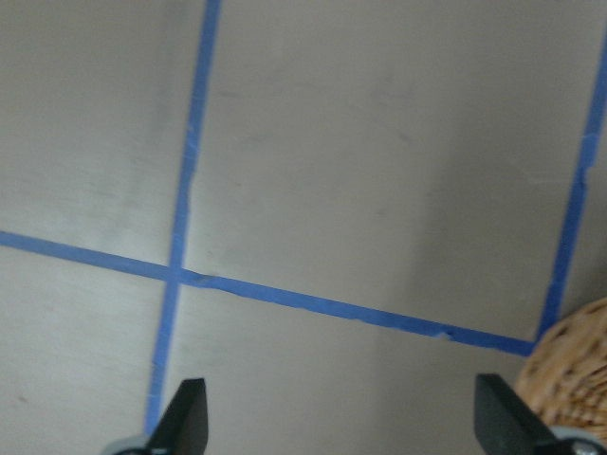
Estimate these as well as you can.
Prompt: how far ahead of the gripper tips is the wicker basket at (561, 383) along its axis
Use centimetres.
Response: 4.2 centimetres

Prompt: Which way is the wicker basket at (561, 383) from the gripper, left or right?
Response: Right

